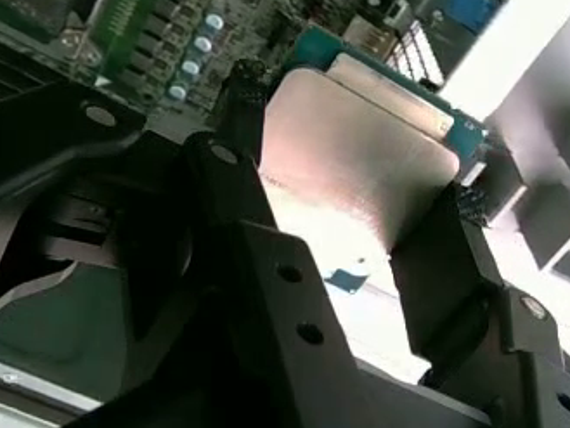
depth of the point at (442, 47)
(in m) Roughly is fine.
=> 0.24 meters.
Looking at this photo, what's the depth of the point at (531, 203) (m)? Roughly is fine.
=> 0.39 meters.
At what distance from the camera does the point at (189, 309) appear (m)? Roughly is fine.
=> 0.09 meters.
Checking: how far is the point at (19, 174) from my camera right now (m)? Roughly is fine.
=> 0.09 meters.
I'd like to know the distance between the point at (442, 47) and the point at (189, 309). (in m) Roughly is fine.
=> 0.18 meters.
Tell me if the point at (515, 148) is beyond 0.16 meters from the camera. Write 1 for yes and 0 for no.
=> 1
